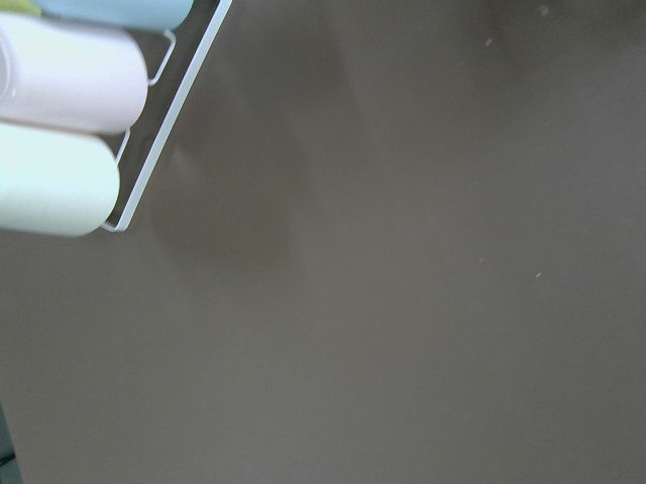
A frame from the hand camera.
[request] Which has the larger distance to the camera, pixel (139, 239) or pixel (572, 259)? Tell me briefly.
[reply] pixel (139, 239)
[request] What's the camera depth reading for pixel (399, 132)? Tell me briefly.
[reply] The depth is 323 mm.
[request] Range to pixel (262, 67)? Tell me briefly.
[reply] Estimated at 333 mm.
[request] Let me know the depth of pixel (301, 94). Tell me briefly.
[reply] About 329 mm from the camera.
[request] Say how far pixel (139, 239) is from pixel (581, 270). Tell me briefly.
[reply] Just about 321 mm.
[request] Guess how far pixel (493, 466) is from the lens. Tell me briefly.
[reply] About 331 mm from the camera.
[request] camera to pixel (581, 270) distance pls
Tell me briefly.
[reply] It's about 316 mm away.
